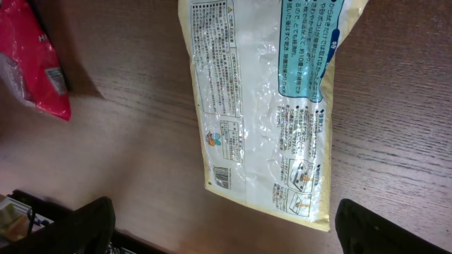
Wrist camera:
| fingertips → the red bag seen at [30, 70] | 27.6 cm |
